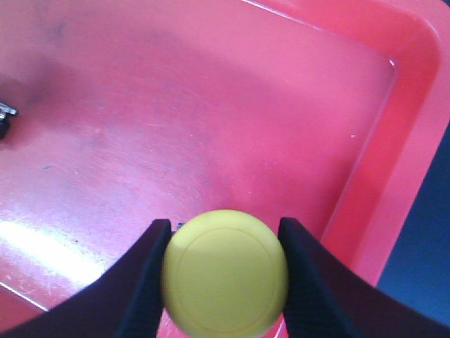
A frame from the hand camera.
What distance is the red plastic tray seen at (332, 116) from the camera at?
8.3 inches
